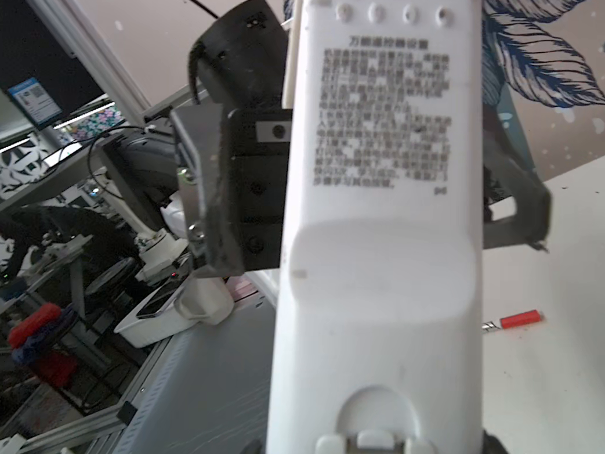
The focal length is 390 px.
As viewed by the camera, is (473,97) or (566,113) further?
(566,113)

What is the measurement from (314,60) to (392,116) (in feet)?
0.079

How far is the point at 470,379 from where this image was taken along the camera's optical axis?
7.9 cm

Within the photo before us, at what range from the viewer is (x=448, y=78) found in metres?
0.092

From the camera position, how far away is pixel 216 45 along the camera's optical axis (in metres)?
0.235

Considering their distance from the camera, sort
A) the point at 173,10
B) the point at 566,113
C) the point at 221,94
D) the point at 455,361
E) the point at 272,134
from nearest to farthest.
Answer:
the point at 455,361 < the point at 272,134 < the point at 221,94 < the point at 566,113 < the point at 173,10

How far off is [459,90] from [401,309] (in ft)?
0.169

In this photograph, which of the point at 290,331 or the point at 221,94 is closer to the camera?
the point at 290,331

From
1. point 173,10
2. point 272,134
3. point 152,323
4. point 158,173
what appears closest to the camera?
point 272,134

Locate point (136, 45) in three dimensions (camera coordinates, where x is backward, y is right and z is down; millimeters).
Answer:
(-690, -256, -272)

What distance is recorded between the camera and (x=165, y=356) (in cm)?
85.4

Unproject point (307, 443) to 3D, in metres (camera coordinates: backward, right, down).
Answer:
(-0.083, 0.002, 0.043)

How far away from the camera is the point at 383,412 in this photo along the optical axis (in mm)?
81

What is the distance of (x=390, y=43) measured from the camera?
0.096 meters

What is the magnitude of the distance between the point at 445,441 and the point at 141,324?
90.4 cm

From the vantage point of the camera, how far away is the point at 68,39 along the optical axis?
0.676 meters

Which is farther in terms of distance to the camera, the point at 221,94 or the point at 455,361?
the point at 221,94

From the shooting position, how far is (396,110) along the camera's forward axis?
0.302 ft

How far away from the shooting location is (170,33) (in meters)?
0.668

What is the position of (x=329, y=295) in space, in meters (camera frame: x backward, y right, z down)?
(-0.088, 0.007, 0.014)

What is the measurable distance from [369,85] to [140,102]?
0.705 m

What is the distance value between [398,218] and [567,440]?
32.7cm

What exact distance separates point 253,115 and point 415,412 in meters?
0.141
